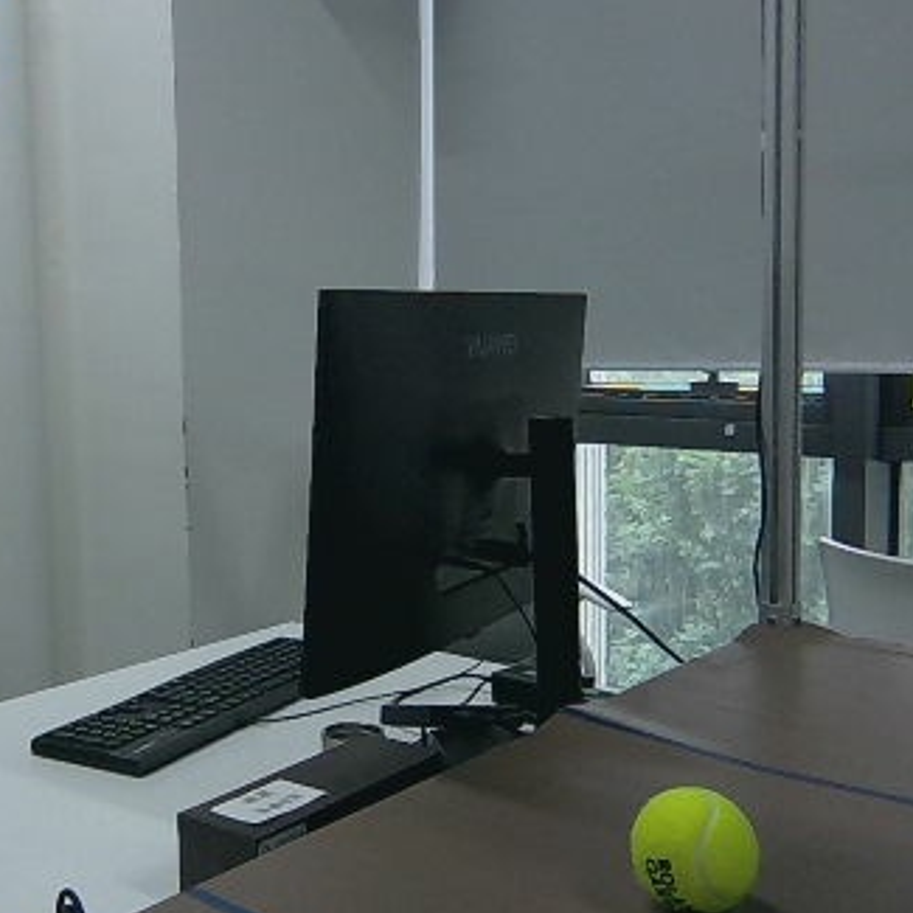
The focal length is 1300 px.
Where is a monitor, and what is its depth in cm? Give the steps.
Pixel: (442, 512)
Edge pixels: (441, 648), (447, 294)
Span in pixels = √((447 - 441)² + (648 - 294)²) = 354 px
Actual span ≈ 31.3 cm
Depth = focal length × actual span / span in pixels = 1300 × 31.3 / 354 = 114.9 cm
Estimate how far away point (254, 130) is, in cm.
246.1
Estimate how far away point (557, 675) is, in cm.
118.4
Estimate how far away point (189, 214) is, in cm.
235.3
